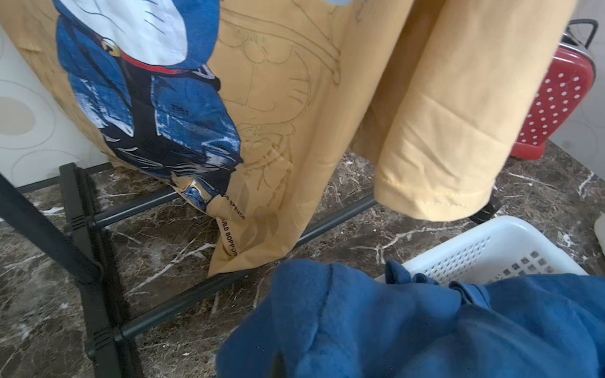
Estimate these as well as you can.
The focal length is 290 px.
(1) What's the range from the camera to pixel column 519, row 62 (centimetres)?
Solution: ~11.9 cm
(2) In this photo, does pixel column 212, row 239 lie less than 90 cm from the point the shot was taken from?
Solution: Yes
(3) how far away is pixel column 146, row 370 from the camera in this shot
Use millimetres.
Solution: ~314 mm
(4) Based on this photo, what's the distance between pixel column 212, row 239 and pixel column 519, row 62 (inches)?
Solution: ~15.5 in
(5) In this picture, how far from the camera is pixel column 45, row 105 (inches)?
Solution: ~16.1 in
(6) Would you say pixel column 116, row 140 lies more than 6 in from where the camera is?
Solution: Yes
